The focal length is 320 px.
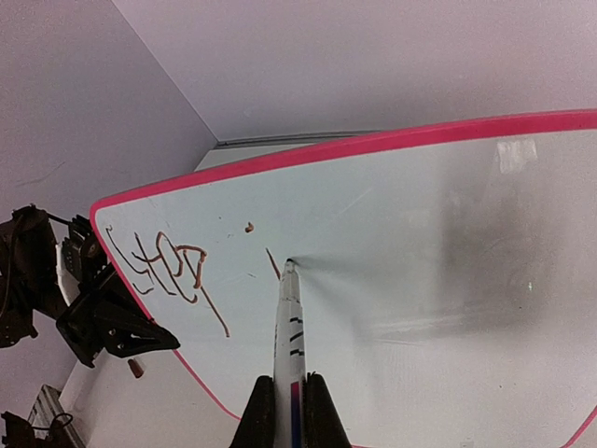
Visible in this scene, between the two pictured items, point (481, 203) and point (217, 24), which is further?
point (217, 24)

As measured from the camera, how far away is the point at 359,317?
15.3cm

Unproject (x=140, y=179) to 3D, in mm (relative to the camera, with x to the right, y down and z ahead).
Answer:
(-345, -103, 676)

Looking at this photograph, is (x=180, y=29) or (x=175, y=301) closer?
(x=175, y=301)

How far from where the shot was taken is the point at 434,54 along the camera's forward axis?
396 millimetres

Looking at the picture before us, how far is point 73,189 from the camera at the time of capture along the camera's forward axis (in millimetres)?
548

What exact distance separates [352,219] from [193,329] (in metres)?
0.164

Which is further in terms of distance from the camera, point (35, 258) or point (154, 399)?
point (154, 399)

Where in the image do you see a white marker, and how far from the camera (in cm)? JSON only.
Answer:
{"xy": [289, 327], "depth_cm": 10.9}

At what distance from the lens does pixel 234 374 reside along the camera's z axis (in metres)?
0.247

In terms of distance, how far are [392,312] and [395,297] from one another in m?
0.010

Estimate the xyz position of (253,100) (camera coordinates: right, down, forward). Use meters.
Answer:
(-0.082, -0.268, 0.656)

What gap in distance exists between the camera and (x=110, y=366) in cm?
48.9

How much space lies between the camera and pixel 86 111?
21.51 inches

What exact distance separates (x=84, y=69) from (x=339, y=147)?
26.61 inches

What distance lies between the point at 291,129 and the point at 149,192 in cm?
56.1

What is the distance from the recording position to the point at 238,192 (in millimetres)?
140

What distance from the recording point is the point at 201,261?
177 mm
